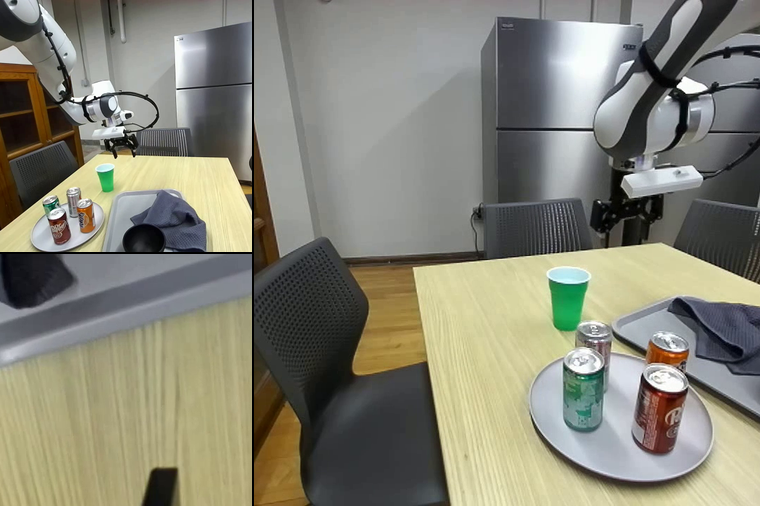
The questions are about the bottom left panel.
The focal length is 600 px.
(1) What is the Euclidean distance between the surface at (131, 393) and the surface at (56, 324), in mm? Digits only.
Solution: 61
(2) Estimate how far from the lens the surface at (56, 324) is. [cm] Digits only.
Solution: 34.4
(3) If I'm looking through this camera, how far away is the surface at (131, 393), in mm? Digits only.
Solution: 366
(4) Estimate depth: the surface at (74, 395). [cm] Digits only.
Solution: 37.7
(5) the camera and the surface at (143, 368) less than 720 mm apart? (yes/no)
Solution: yes
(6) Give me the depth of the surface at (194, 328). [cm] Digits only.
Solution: 33.6
